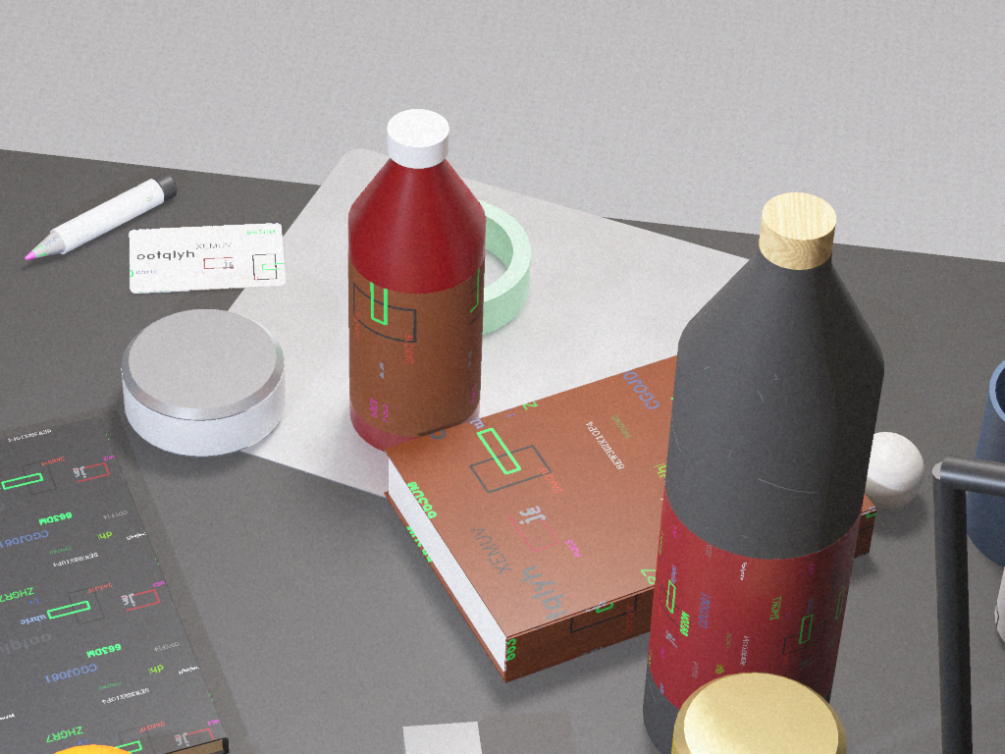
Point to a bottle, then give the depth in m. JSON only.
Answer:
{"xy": [764, 471], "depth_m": 1.189}

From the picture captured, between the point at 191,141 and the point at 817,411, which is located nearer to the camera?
the point at 817,411

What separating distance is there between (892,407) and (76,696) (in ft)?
1.538

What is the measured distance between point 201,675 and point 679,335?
35.7 centimetres

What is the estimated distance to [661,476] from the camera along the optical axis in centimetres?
143.2

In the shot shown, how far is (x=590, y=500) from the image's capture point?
141.8 cm

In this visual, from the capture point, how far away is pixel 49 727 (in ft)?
4.358

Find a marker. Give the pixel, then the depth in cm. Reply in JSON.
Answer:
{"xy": [106, 216], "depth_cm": 159.9}

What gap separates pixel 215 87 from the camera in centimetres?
294.3

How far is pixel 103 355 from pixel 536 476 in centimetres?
26.3

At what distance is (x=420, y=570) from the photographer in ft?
4.675

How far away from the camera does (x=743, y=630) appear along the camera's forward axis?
1257mm

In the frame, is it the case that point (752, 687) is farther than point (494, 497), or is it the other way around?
point (494, 497)

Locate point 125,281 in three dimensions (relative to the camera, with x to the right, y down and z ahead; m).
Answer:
(-0.210, -0.053, 1.579)

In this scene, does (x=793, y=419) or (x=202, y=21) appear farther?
(x=202, y=21)

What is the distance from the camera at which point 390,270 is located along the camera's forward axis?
139.8cm

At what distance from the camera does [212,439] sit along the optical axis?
1.465 m

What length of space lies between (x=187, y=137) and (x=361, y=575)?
4.984 feet

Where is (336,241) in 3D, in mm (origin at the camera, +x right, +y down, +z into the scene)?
(-94, -77, 1609)
